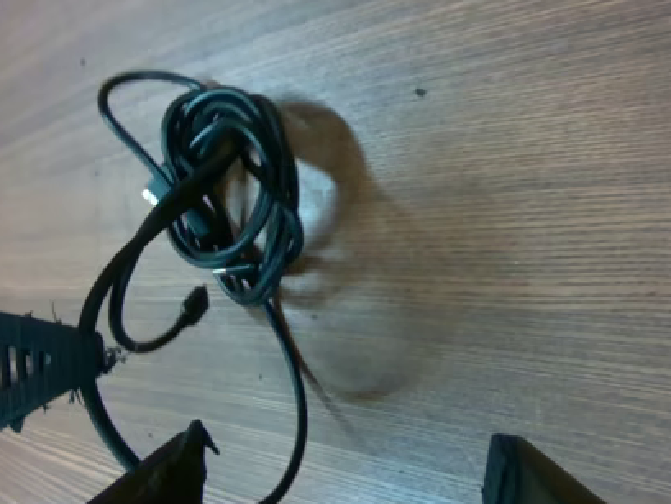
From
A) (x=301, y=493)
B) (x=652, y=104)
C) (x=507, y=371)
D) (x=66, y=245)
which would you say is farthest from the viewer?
(x=66, y=245)

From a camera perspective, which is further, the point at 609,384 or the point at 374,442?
the point at 374,442

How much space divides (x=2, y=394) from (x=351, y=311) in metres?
0.160

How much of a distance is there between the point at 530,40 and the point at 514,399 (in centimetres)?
15.6

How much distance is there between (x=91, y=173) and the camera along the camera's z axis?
1.355 feet

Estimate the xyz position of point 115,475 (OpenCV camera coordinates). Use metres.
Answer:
(-0.171, 0.174, 0.414)

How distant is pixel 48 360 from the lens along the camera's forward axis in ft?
0.593

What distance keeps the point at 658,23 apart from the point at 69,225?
41.6cm

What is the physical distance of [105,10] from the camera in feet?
1.295

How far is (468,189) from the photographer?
9.55 inches

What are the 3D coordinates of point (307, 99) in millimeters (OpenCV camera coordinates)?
(-15, -83, 293)

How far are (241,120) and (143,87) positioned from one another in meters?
0.130

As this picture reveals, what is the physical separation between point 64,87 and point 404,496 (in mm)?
393

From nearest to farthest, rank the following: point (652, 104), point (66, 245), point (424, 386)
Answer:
point (652, 104)
point (424, 386)
point (66, 245)

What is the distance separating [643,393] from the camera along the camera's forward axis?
0.204 metres

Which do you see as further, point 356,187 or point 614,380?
point 356,187

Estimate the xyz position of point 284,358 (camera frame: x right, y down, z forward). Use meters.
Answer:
(-0.029, 0.062, 0.310)

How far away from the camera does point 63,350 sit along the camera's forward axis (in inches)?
7.18

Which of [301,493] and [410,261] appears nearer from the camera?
[410,261]

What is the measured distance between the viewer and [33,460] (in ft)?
1.595

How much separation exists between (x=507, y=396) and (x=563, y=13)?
165 mm

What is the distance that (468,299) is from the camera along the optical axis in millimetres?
244

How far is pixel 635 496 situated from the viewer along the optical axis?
0.207 meters
